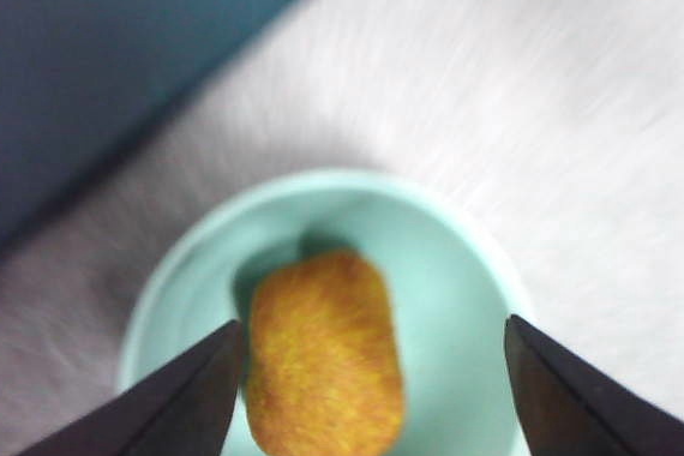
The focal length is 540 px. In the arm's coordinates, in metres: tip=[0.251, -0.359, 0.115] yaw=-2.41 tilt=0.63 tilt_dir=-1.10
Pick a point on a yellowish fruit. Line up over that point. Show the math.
Yellowish fruit: pixel (325, 358)
Where the gripper would land: (352, 335)
Offset right in the picture ≈ -0.008 m
Offset up in the picture ≈ -0.006 m
Picture right, in the arm's axes = (cos(yaw), sin(yaw)) = (cos(-2.41), sin(-2.41)) = (-0.744, -0.668)
Picture up, in the arm's axes = (-sin(yaw), cos(yaw)) = (0.668, -0.744)
Move = offset right × picture right + offset up × picture up = -0.008 × (-0.744, -0.668) + (-0.006) × (0.668, -0.744) = (0.002, 0.010) m
Target = tip + move = (0.251, -0.359) + (0.002, 0.010) = (0.253, -0.349) m
Length of the move = √(0.002² + 0.010²) = 0.010 m
Lined up before moving (within 0.02 m)? 0.010 < 0.02, so yes
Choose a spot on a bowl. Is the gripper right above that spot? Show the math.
Bowl: pixel (459, 274)
Where the gripper would land: (352, 335)
Offset right in the picture ≈ 0.039 m
Offset up in the picture ≈ 0.020 m
Picture right, in the arm's axes = (cos(yaw), sin(yaw)) = (cos(-2.41), sin(-2.41)) = (-0.744, -0.668)
Picture up, in the arm's axes = (-sin(yaw), cos(yaw)) = (0.668, -0.744)
Move = offset right × picture right + offset up × picture up = 0.039 × (-0.744, -0.668) + 0.020 × (0.668, -0.744) = (-0.016, -0.041) m
Target = tip + move = (0.251, -0.359) + (-0.016, -0.041) = (0.235, -0.400) m
Length of the move = √((-0.016)² + (-0.041)²) = 0.044 m
Lined up (within 0.02 m)? 0.044 ≥ 0.02, so no
